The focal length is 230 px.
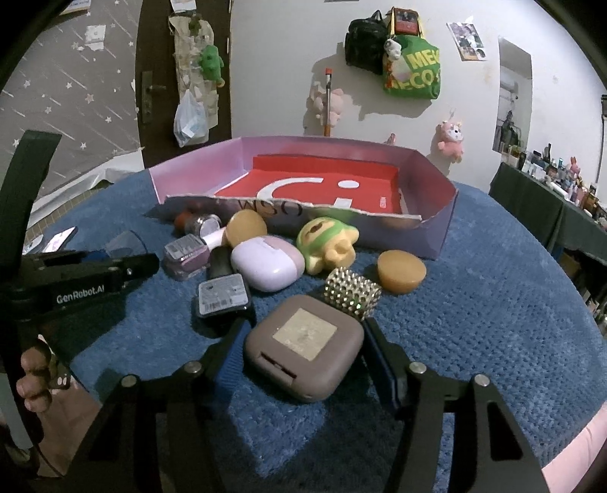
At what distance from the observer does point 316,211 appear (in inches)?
7.21

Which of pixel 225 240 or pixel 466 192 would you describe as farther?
pixel 466 192

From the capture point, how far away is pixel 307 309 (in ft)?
0.376

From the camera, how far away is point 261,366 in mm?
95

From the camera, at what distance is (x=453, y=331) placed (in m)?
0.128

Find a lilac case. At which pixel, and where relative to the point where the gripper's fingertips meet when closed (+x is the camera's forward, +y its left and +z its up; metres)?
(265, 265), offset (0.020, 0.026, 0.035)

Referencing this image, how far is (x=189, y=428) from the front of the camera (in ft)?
0.150

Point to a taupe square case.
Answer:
(303,348)

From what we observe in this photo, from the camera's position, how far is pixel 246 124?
1.340 meters

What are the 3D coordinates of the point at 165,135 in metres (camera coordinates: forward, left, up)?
(0.839, 0.658, 0.606)

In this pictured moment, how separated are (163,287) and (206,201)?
0.091m

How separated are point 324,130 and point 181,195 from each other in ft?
4.306

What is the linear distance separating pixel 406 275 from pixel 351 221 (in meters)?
0.062

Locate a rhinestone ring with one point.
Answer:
[352, 292]

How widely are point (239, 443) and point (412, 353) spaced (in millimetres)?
105

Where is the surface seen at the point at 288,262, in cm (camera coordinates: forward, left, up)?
(15.4, 1.0, 0.1)

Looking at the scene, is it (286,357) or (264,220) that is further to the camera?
(264,220)

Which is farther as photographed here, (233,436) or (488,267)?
(488,267)

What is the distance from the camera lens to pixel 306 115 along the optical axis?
48.32 inches

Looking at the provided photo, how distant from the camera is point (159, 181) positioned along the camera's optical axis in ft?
0.760
